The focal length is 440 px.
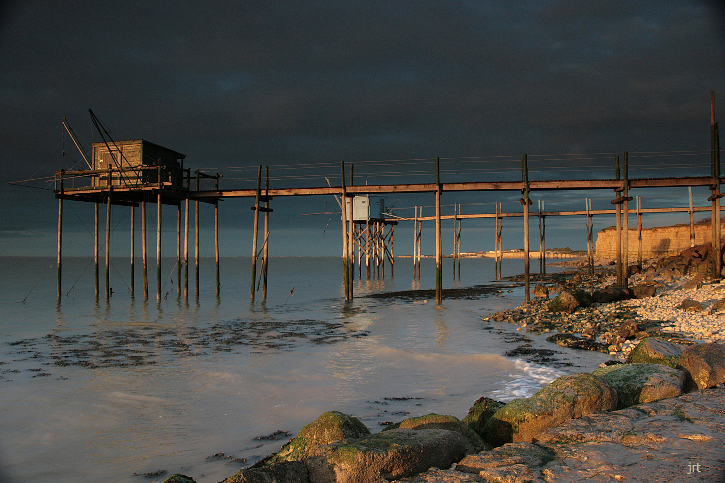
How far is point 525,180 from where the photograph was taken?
17297 millimetres

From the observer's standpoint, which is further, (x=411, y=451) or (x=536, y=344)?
(x=536, y=344)

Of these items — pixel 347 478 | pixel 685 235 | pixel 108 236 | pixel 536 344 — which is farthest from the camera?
pixel 685 235

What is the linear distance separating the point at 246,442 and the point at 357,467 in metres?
2.89

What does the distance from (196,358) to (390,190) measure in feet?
34.7

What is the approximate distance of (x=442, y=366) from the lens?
1017cm

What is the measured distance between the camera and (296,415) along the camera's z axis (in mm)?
7156

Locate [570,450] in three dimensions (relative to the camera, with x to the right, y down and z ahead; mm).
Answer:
(2025, 2030, 4238)

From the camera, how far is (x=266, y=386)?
28.9 ft

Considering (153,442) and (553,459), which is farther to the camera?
(153,442)

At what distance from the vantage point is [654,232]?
196 feet

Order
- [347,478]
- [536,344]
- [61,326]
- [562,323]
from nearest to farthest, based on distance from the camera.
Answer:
[347,478]
[536,344]
[562,323]
[61,326]

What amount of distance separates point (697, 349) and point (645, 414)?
251cm

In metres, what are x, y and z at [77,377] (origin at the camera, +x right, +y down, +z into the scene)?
(-6.32, 3.02, 9.66)

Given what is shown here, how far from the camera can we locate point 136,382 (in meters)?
9.14

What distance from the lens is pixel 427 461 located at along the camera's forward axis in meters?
4.05

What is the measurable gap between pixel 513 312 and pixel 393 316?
4895mm

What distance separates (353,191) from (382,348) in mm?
9083

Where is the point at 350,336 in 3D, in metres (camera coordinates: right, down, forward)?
(-0.39, 3.12, 14.38)

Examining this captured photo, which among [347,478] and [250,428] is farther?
[250,428]

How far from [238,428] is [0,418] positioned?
4206mm

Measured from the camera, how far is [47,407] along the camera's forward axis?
25.5 ft

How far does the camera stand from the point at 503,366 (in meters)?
9.86
